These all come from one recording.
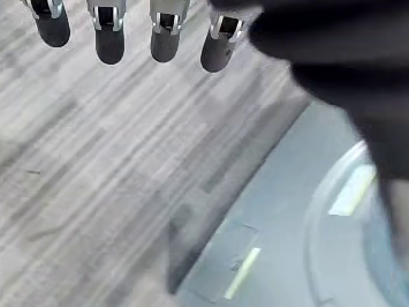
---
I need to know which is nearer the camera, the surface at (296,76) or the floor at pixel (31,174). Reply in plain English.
Looking at the surface at (296,76) and the floor at pixel (31,174), what sits nearer the lens is the surface at (296,76).
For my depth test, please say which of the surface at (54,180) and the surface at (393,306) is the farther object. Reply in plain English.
Of the pair the surface at (54,180) and the surface at (393,306), the one farther out is the surface at (54,180).
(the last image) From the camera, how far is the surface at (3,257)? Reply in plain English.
Looking through the camera, the surface at (3,257) is about 517 millimetres away.
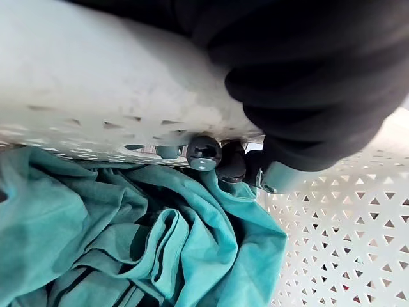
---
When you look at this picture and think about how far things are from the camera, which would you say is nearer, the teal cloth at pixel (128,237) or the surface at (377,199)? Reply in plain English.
Comparing how far the teal cloth at pixel (128,237) and the surface at (377,199) are from the camera, the nearer is the teal cloth at pixel (128,237).
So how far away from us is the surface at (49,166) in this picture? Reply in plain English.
From where the picture was taken, the surface at (49,166) is about 119 millimetres away.
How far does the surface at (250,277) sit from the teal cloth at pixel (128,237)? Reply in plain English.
The real-world distance between the teal cloth at pixel (128,237) and the surface at (250,277) is approximately 91 millimetres.
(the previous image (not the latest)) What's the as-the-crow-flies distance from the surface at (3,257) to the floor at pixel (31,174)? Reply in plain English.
The floor at pixel (31,174) lies at a distance from the surface at (3,257) of about 125 millimetres.
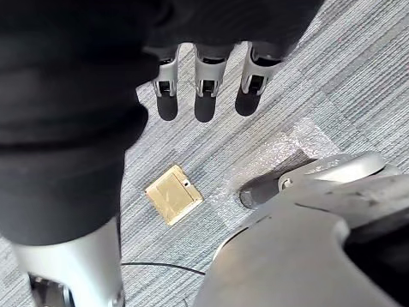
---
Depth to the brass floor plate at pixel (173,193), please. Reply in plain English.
Relative to the camera, the brass floor plate at pixel (173,193) sits at a depth of 622 millimetres.
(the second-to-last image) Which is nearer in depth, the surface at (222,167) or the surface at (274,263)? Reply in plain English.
Of the surface at (222,167) and the surface at (274,263), the camera is closer to the surface at (222,167).
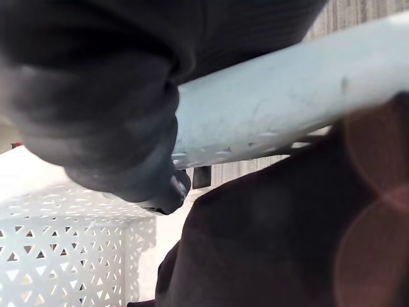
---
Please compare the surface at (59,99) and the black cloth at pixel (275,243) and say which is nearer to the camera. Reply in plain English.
Looking at the surface at (59,99) and the black cloth at pixel (275,243), the camera sits closer to the surface at (59,99).
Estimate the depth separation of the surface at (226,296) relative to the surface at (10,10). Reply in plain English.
How much farther the surface at (226,296) is than the surface at (10,10) from the camera: 61 millimetres.
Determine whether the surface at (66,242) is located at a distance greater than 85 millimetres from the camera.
yep
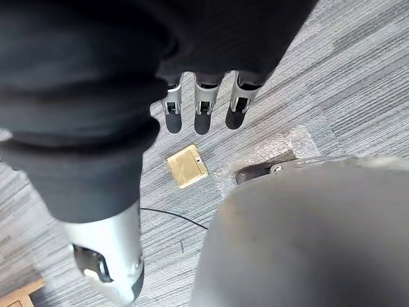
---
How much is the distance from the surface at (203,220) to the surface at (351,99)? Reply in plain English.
distance from the surface at (203,220) to the surface at (351,99) is roughly 527 millimetres
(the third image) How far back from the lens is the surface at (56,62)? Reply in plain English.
The range from the camera to the surface at (56,62) is 40 millimetres.
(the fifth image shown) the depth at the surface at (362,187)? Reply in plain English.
The z-distance from the camera to the surface at (362,187) is 138 millimetres.
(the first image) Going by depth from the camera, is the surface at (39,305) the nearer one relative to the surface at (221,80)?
yep
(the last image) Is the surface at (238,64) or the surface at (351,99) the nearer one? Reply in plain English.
Between the surface at (238,64) and the surface at (351,99), the one that comes first in depth is the surface at (238,64).
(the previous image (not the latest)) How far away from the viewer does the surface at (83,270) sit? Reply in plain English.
In camera coordinates, the surface at (83,270) has a depth of 226 millimetres.
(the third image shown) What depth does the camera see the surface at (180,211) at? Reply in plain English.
Relative to the camera, the surface at (180,211) sits at a depth of 618 millimetres.
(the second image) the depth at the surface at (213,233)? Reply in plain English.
As far as I can tell, the surface at (213,233) is 139 millimetres from the camera.
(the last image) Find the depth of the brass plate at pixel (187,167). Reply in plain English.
As far as I can tell, the brass plate at pixel (187,167) is 629 millimetres from the camera.
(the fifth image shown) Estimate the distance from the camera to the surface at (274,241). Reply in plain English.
The surface at (274,241) appears at a camera distance of 116 millimetres.
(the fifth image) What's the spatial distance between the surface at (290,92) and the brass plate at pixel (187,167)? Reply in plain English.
The Euclidean distance from the surface at (290,92) to the brass plate at pixel (187,167) measures 368 millimetres.
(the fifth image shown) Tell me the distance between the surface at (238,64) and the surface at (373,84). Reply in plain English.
Measured in 3D, the distance from the surface at (238,64) to the surface at (373,84) is 628 millimetres.
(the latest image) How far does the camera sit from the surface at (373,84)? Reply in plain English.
In camera coordinates, the surface at (373,84) has a depth of 518 millimetres.
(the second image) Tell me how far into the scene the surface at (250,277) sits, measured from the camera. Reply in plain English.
Along the camera's viewing axis, the surface at (250,277) is 141 millimetres out.
